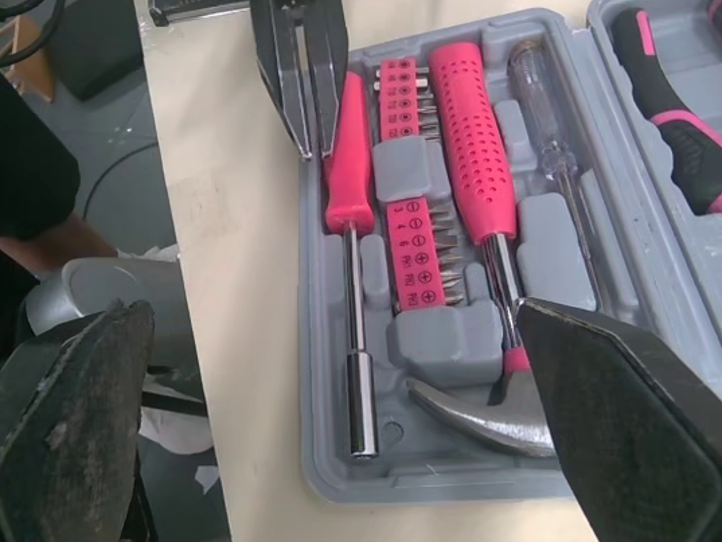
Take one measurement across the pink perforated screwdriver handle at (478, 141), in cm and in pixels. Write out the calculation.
Real span ≈ 2.1 cm
Edges: (447, 149), (500, 136)
Apparent span = sqrt((500 - 447)^2 + (149 - 136)^2) = 55 px
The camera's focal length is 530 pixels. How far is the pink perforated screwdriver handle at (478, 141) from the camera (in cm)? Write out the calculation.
Distance = focal length * real span / apparent span = 530 * 2.1 / 55 = 20.2 cm
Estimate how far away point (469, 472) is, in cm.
15.8
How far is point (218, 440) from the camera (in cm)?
19.7
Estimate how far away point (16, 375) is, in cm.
6.4
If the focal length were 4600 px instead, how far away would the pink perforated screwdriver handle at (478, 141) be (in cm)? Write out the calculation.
Distance = focal length * real span / apparent span = 4600 * 2.1 / 55 = 175.6 cm
